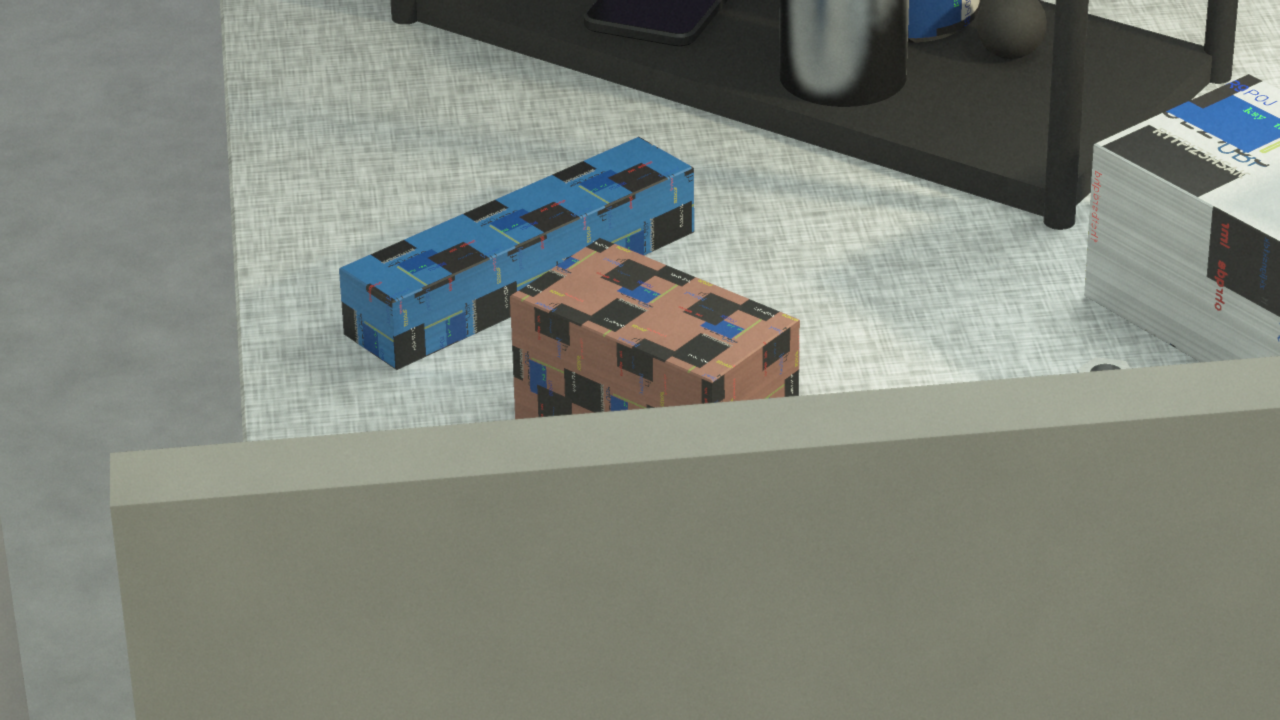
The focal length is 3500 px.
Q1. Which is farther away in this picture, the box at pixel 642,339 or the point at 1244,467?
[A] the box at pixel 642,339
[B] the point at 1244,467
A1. [A] the box at pixel 642,339

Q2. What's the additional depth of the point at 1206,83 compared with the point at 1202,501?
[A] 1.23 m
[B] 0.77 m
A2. [A] 1.23 m

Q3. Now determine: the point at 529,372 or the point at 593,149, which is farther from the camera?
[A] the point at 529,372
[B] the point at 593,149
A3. [B] the point at 593,149

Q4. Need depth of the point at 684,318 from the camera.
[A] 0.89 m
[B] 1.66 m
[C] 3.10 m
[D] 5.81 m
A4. [B] 1.66 m

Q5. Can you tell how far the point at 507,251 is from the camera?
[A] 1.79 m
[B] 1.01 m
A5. [A] 1.79 m

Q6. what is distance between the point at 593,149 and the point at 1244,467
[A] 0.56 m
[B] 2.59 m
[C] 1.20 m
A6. [C] 1.20 m

